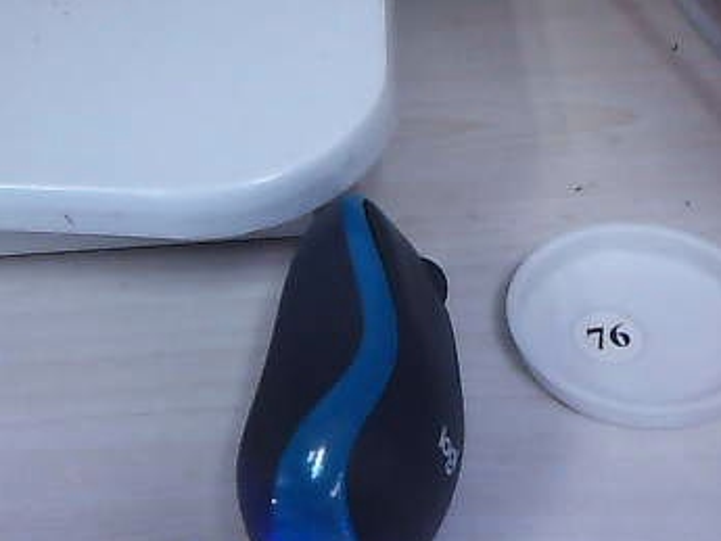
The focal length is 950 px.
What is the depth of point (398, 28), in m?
0.373
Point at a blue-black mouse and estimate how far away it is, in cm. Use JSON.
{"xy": [352, 433], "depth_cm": 18.5}
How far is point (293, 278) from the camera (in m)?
0.222
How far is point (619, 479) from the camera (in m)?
0.223
